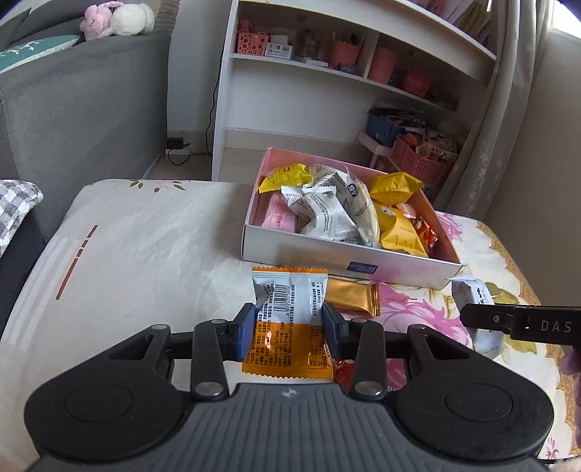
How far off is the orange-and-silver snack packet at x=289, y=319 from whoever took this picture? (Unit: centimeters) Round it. 14 cm
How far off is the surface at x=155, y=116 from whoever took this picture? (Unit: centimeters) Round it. 78 cm
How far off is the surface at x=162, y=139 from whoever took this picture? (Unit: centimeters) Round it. 93 cm
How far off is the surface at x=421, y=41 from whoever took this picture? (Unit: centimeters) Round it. 55 cm
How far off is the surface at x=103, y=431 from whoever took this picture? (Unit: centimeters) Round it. 4 cm
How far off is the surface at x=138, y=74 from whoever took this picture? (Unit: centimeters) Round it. 54 cm
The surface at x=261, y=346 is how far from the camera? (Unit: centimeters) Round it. 14 cm
